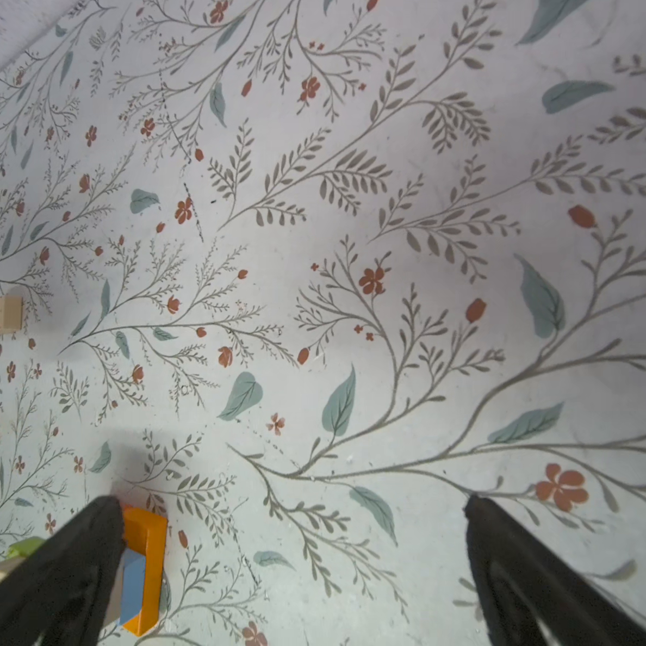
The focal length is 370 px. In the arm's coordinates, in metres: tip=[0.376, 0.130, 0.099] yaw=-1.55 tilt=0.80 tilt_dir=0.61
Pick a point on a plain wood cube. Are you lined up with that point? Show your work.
Plain wood cube: pixel (6, 307)
Where the gripper would land if lowered vertically: (384, 457)
Error right in the picture ≈ -0.334 m
Error up in the picture ≈ 0.095 m
Picture right, in the arm's axes = (cos(yaw), sin(yaw)) = (cos(-1.55), sin(-1.55)) = (0.021, -1.000)
Picture up, in the arm's axes = (-sin(yaw), cos(yaw)) = (1.000, 0.021)
Move = error right · picture right + error up · picture up = -0.334 · (0.021, -1.000) + 0.095 · (1.000, 0.021) = (0.088, 0.336) m
New position = tip + move = (0.376, 0.130) + (0.088, 0.336) = (0.464, 0.466) m
Distance to move = √(0.088² + 0.336²) = 0.347 m
Lined up (within 0.02 m)? 0.347 ≥ 0.02, so no
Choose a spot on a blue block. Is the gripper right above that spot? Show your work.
Blue block: pixel (133, 579)
Where the gripper would land if lowered vertically: (384, 457)
Error right in the picture ≈ -0.138 m
Error up in the picture ≈ -0.069 m
Picture right, in the arm's axes = (cos(yaw), sin(yaw)) = (cos(-1.55), sin(-1.55)) = (0.021, -1.000)
Picture up, in the arm's axes = (-sin(yaw), cos(yaw)) = (1.000, 0.021)
Move = error right · picture right + error up · picture up = -0.138 · (0.021, -1.000) + (-0.069) · (1.000, 0.021) = (-0.072, 0.137) m
New position = tip + move = (0.376, 0.130) + (-0.072, 0.137) = (0.304, 0.267) m
Distance to move = √((-0.072)² + 0.137²) = 0.155 m
Lined up (within 0.02 m)? 0.155 ≥ 0.02, so no
